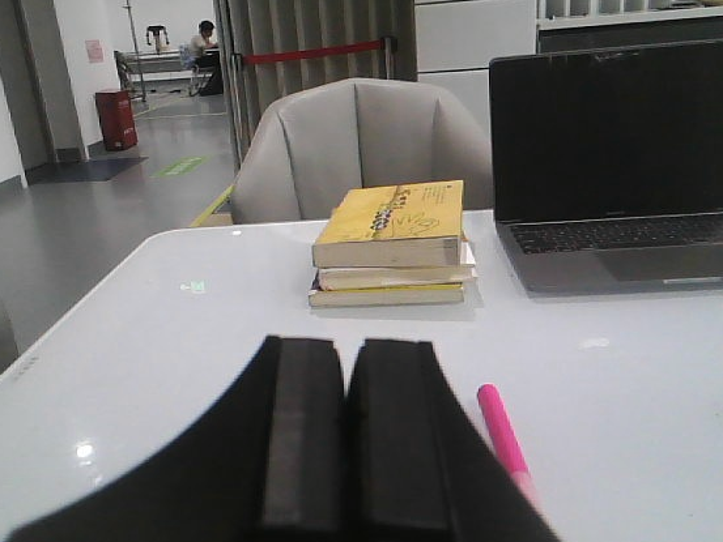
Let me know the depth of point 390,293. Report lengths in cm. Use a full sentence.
Relative to the camera, point 390,293 sits at a depth of 63.0 centimeters.
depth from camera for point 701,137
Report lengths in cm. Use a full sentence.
The camera is separated from point 701,137 by 78.2 centimeters.
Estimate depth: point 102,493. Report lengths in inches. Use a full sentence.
Measured from the camera, point 102,493 is 2.9 inches away.
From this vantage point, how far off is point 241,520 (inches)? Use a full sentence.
Seen from the camera, point 241,520 lies at a depth of 2.8 inches.
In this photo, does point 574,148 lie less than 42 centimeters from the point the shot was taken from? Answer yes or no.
no
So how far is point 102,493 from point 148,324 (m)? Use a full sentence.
The direct distance between point 102,493 and point 148,324 works out to 0.597 meters.
